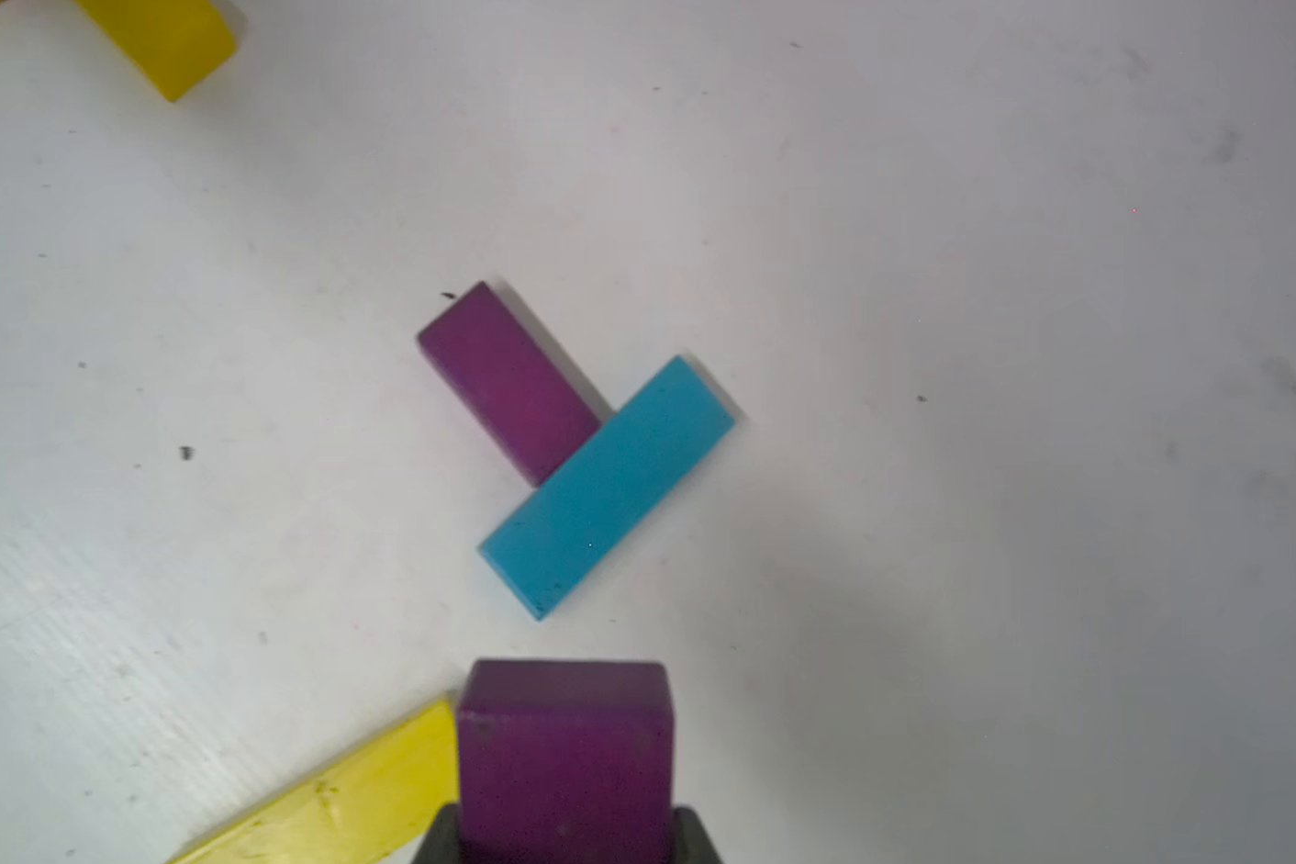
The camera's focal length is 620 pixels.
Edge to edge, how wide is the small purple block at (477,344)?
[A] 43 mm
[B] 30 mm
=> B
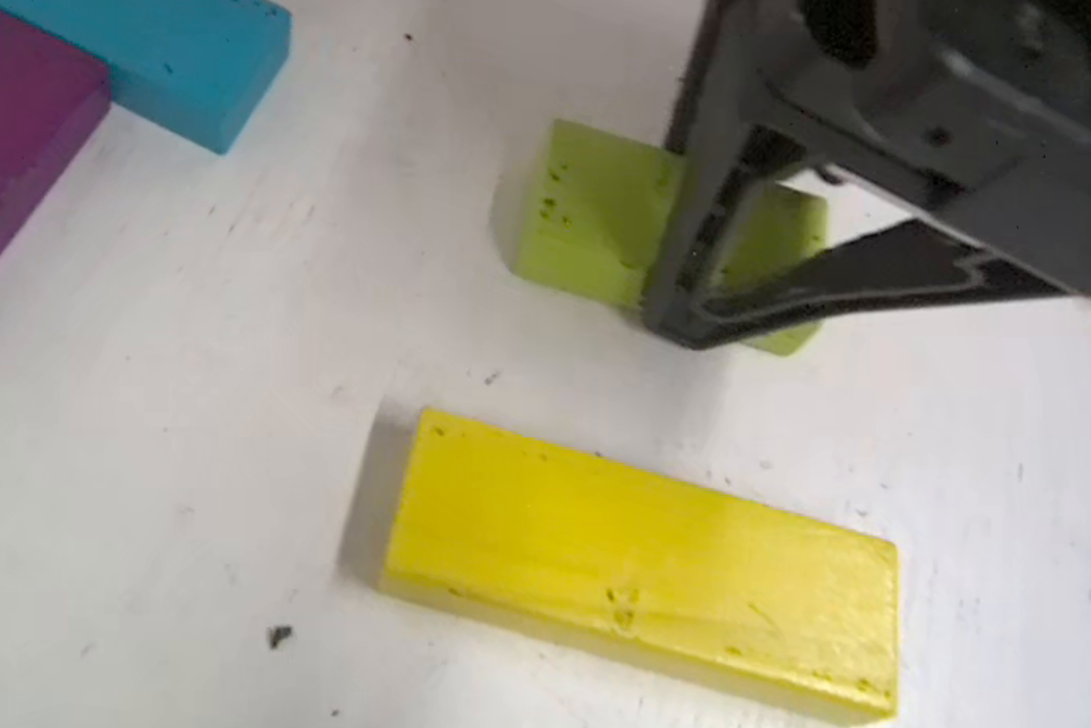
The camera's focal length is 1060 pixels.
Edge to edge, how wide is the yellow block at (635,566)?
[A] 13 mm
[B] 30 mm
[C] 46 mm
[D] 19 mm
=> B
